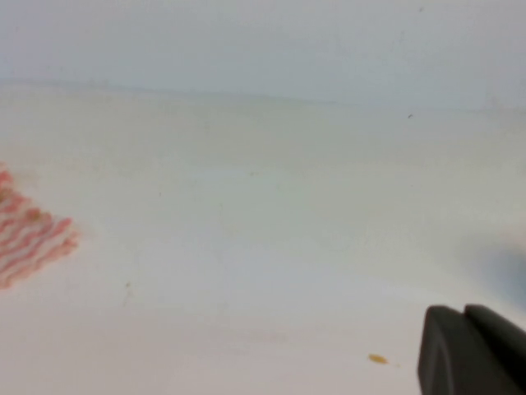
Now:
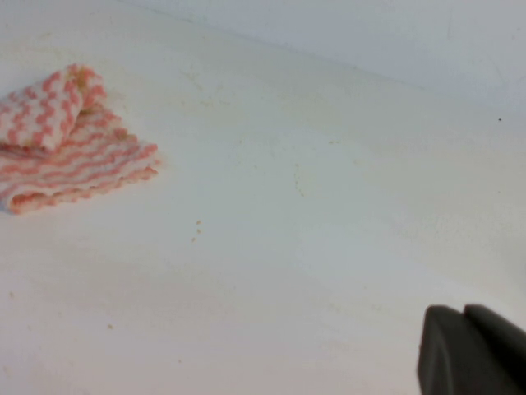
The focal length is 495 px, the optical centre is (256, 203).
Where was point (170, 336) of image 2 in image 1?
out of view
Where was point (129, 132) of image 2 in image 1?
[42, 211]
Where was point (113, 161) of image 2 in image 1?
[28, 244]
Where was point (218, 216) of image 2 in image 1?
[145, 273]
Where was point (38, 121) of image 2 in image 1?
out of view
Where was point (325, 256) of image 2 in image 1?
[258, 286]
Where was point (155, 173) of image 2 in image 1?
[75, 246]
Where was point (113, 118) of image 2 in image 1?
[23, 200]
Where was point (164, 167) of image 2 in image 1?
[84, 238]
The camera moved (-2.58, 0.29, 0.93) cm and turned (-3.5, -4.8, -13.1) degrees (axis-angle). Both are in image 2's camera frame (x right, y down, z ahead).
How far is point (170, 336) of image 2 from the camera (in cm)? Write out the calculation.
Same point in image 1: out of view, so can't triangulate
Estimated depth: about 25.0 cm
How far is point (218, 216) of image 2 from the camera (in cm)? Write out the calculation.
Same point in image 1: (145, 273)
Lens distortion: small
Without the rotation = (145, 273) rotated by (3.5, 4.8, 13.1) degrees = (179, 220)
Shift in x = 179 - 218 = -39 px
Pixels from centre = 179 - 256 = -77 px
Depth = (focal length * move right - pixels from centre * move ahead) / shift = (495 * (-2.58) - (-77) * 0.93) / (-39) = (-1277.1 - (-71.61)) / (-39) = -1205.49 / (-39) = 30.9 cm
